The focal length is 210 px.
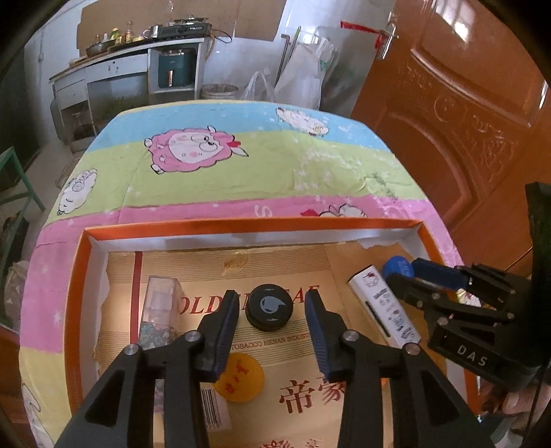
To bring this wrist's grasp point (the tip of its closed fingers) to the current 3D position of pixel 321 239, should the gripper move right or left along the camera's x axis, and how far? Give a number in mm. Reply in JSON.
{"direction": "right", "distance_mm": 39}

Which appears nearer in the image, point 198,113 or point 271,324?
point 271,324

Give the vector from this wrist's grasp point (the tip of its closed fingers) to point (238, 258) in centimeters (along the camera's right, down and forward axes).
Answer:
(-2.5, -2.2, 2.0)

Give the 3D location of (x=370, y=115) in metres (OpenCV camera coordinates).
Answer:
(0.383, -0.493, 0.663)

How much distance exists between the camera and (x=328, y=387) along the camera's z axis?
0.354 feet

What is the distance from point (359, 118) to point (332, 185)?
733 millimetres

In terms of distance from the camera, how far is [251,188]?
7.86 inches

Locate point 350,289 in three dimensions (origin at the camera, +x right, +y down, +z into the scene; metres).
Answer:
(0.060, 0.038, 0.154)

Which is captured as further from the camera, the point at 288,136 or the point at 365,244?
the point at 288,136

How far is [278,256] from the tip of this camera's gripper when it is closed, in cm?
3.7

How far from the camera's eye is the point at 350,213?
0.210 meters

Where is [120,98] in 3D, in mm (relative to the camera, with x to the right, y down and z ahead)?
(-1206, -1123, 1036)

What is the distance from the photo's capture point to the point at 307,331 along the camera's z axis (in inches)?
5.12

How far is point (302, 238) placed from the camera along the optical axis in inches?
6.38

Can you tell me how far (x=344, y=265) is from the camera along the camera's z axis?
166 mm

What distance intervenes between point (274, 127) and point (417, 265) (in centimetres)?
26.2

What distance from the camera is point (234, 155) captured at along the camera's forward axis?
0.226 meters

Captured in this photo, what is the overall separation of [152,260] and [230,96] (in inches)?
58.21

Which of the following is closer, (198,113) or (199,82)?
(198,113)

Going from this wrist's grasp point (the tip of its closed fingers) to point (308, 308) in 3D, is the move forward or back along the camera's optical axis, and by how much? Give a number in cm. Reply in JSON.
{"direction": "back", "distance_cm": 2.0}

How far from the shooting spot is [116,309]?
0.360ft

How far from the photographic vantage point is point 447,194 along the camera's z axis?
0.424 m

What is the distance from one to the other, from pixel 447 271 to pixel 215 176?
0.236 meters

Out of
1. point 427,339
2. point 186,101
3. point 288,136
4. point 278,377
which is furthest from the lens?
point 186,101

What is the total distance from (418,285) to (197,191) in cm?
20.2

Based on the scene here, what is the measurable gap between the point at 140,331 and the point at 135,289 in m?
0.040

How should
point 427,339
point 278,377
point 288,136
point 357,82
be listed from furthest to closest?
point 357,82
point 288,136
point 427,339
point 278,377
